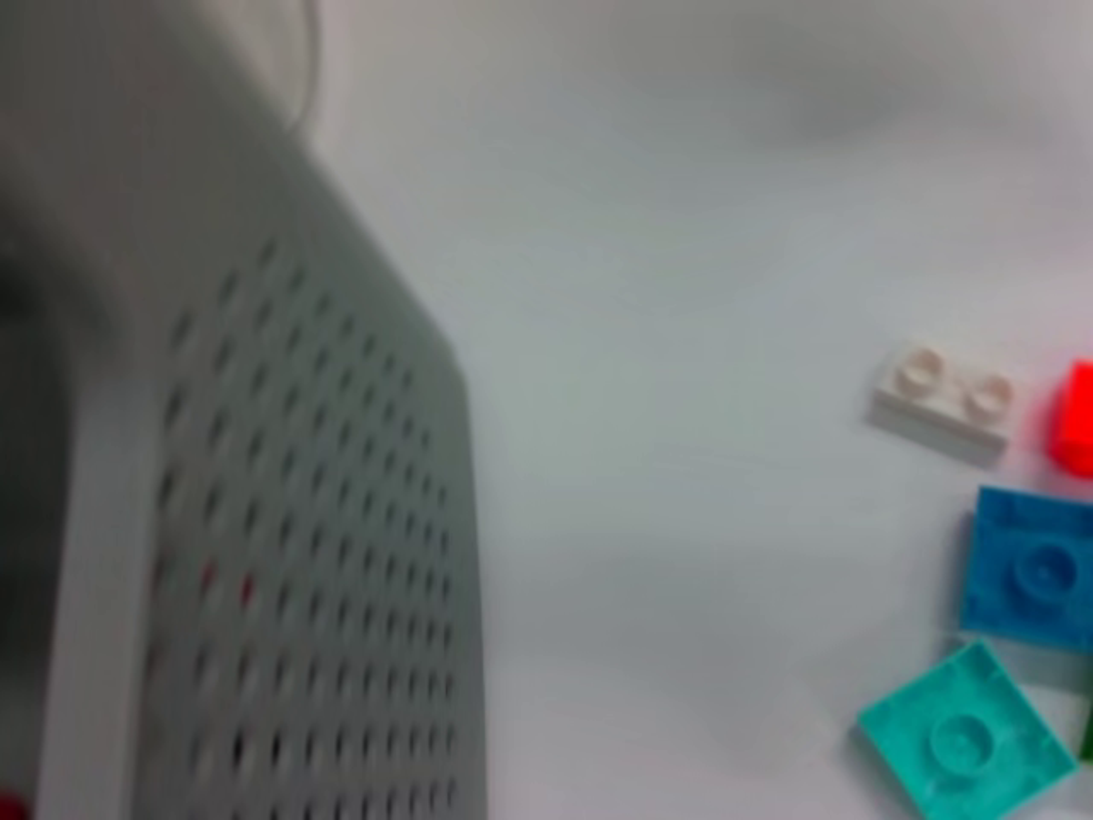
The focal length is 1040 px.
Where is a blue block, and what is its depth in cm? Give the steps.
Location: (1030, 571)
Edge pixels: (1025, 640), (1046, 498)
Size in the image = sqrt((1046 - 1025)^2 + (640 - 498)^2) = 144 px
Physical size: about 3.1 cm
Depth = focal length * physical size / size in the image = 1040 * 3.1 / 144 = 22.4 cm
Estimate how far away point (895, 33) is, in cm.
27.5
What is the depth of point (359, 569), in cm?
18.3
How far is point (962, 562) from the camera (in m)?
0.234
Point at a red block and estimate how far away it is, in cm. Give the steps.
Location: (1071, 436)
Edge pixels: (1071, 371), (1071, 472)
Size in the image = 472 - 371 = 101 px
Physical size: about 2.2 cm
Depth = focal length * physical size / size in the image = 1040 * 2.2 / 101 = 22.7 cm
